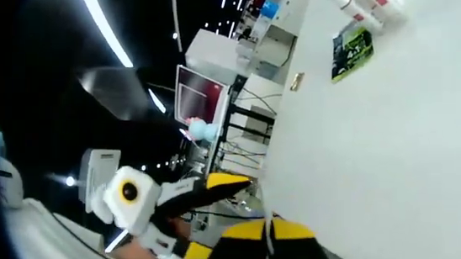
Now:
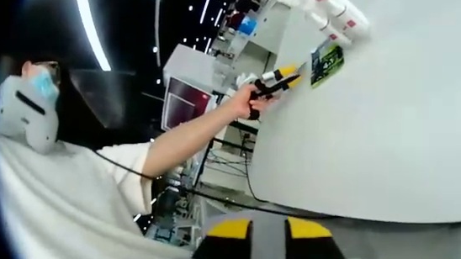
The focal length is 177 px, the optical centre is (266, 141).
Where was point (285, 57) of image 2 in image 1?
[304, 44]
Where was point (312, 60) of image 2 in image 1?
[334, 47]
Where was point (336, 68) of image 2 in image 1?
[363, 58]
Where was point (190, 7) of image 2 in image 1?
out of view
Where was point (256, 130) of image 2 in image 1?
[272, 123]
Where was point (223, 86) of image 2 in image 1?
[247, 70]
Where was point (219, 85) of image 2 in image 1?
[243, 69]
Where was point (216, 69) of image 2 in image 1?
[240, 53]
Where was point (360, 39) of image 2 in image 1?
[393, 23]
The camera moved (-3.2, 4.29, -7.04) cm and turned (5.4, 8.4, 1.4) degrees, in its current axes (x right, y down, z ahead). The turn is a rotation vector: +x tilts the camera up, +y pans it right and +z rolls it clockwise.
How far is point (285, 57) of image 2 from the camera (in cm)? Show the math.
In image 1: (304, 44)
Lens distortion: too large to triangulate
Depth by eye ~ 67.8 cm
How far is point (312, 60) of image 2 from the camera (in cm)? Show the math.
In image 1: (334, 47)
Lens distortion: too large to triangulate
Depth by eye ~ 45.2 cm
